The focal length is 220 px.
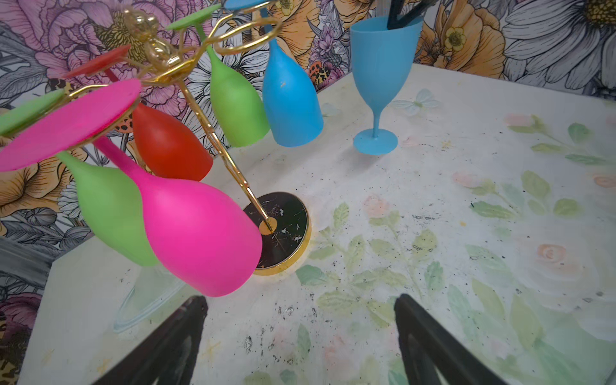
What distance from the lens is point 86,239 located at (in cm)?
59.6

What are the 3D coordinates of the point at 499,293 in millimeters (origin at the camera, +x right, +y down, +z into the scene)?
(245, 124, 267)

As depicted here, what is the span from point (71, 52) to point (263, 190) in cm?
44.9

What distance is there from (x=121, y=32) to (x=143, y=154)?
1.090 ft

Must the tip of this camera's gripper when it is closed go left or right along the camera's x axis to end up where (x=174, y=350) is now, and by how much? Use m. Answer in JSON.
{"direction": "left", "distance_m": 0.040}

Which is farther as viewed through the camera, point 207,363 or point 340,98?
point 340,98

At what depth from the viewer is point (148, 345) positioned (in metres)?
0.065

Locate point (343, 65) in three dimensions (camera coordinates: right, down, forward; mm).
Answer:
(153, -397, 768)

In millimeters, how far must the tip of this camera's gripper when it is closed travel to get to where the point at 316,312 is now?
244

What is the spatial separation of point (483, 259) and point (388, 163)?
21.5 centimetres

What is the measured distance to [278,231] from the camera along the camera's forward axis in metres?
0.387

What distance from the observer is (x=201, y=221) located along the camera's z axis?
0.557 feet

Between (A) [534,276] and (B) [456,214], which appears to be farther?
(B) [456,214]

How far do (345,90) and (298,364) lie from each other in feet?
2.141

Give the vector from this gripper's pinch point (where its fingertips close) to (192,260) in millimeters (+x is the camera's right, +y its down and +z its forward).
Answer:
(-85, 5, 80)

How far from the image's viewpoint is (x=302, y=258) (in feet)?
1.198

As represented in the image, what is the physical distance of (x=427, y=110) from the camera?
514mm

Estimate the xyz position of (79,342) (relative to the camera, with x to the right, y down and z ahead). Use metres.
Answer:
(-0.382, 0.256, 0.375)

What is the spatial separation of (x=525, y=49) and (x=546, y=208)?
0.426m

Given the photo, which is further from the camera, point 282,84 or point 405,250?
point 405,250

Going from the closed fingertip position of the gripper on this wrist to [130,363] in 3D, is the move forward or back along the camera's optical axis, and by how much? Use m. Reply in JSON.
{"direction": "back", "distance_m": 0.035}

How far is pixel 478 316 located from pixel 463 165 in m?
0.242

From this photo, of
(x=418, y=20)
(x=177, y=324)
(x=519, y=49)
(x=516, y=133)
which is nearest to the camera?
(x=177, y=324)

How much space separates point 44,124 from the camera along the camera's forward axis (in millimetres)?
127

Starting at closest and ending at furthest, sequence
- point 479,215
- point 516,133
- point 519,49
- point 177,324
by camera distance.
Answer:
point 177,324
point 479,215
point 516,133
point 519,49

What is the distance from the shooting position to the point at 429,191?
37.9 cm

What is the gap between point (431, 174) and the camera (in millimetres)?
400
